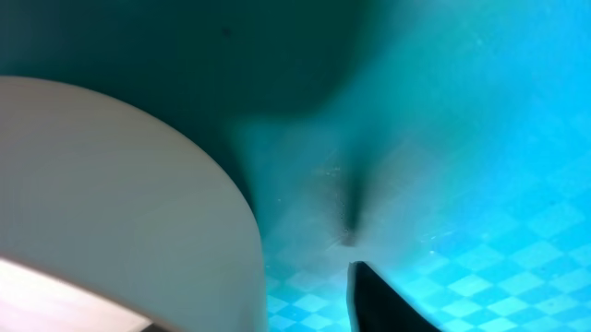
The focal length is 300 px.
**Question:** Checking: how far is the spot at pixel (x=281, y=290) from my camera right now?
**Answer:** Roughly 127 millimeters

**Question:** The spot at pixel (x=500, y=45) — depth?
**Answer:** Roughly 61 millimeters

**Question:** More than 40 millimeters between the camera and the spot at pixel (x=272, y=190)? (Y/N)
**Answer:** Y

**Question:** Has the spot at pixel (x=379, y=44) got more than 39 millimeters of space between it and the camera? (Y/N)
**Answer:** Y

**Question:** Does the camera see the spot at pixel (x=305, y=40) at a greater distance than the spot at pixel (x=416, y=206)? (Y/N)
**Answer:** N

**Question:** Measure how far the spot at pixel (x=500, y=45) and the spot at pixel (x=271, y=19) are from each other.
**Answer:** Roughly 47 millimeters

